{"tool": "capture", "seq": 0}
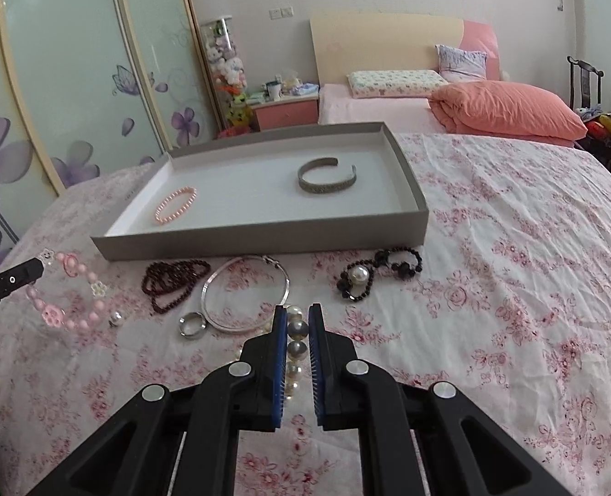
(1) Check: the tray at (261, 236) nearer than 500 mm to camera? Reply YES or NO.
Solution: YES.
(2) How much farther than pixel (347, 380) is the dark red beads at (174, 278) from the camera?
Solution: Roughly 144 mm.
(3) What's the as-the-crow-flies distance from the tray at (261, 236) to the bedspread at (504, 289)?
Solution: Roughly 187 mm.
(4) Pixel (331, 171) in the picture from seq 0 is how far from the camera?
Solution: Roughly 313 mm.
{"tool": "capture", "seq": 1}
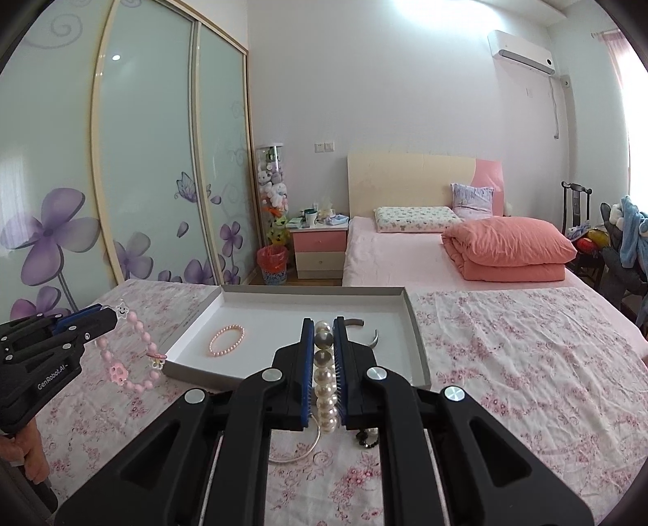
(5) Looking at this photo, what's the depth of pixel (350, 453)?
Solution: Roughly 175 mm.
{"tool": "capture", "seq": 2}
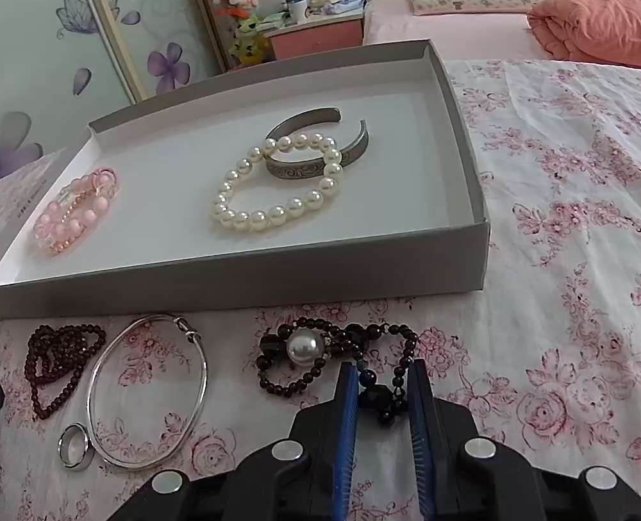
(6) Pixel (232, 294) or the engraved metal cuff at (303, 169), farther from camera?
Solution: The engraved metal cuff at (303, 169).
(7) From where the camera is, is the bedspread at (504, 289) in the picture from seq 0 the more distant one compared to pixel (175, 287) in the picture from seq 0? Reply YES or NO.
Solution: NO.
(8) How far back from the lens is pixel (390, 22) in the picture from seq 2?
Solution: Roughly 1345 mm.
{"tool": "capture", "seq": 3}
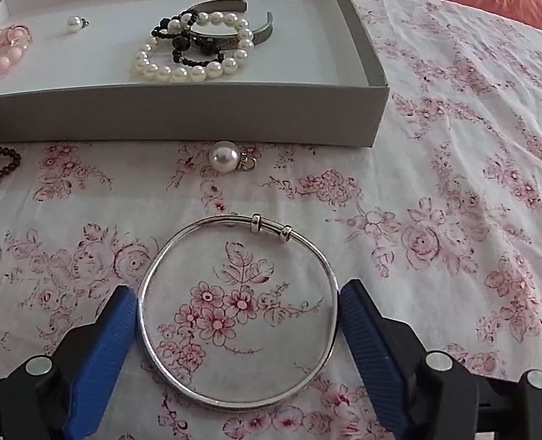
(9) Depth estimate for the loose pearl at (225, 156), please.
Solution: Roughly 153 mm.
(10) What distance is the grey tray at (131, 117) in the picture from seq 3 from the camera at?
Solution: Roughly 149 mm.
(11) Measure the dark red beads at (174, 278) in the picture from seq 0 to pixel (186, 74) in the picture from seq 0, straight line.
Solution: Roughly 1994 mm.
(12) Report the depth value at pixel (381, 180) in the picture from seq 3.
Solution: Roughly 158 mm.
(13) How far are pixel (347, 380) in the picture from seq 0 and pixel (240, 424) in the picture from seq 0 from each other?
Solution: Roughly 33 mm.
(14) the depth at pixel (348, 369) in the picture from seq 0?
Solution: Roughly 77 mm.
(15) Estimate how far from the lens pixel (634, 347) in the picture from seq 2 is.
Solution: Roughly 104 mm.
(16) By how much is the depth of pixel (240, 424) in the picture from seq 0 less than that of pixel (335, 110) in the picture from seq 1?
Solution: 1850 mm.
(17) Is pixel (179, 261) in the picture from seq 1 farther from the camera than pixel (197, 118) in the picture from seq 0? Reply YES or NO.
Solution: NO.
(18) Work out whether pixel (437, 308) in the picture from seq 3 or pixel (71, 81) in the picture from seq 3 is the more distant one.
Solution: Pixel (71, 81) in the picture from seq 3.
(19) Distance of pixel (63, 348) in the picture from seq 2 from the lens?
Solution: Roughly 169 mm.
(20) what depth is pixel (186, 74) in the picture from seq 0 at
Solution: Roughly 1596 mm.
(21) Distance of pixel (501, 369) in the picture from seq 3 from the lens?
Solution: Roughly 110 mm.
